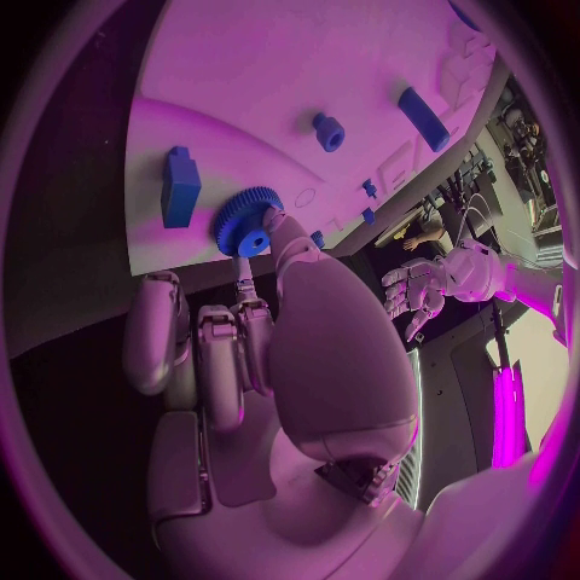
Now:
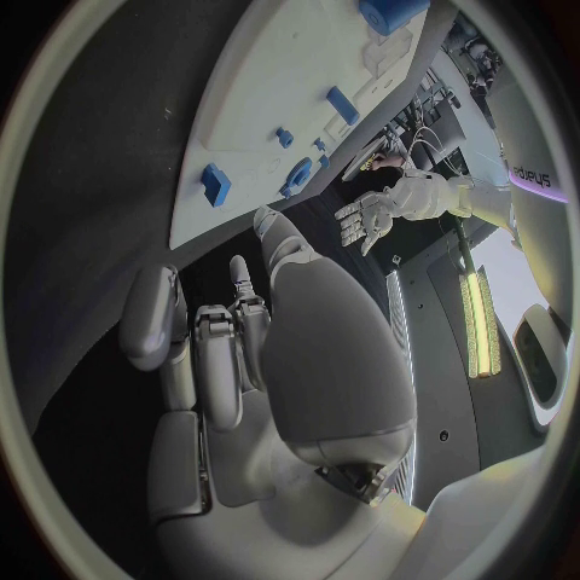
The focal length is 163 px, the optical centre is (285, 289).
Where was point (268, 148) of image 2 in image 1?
[295, 149]
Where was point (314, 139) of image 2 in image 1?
[364, 180]
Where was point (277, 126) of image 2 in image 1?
[315, 108]
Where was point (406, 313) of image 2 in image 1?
[423, 398]
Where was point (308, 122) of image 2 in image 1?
[365, 137]
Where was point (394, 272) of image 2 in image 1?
[415, 350]
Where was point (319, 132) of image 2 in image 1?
[372, 171]
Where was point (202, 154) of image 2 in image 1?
[155, 121]
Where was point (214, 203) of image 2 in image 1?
[164, 221]
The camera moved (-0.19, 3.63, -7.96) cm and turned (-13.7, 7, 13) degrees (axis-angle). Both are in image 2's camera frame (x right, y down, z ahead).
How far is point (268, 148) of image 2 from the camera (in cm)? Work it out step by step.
Match in image 1: (295, 149)
Lens distortion: too large to triangulate
Estimated depth ~ 14.1 cm
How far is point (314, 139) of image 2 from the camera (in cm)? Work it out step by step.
Match in image 1: (364, 180)
Lens distortion: too large to triangulate
Estimated depth ~ 22.6 cm
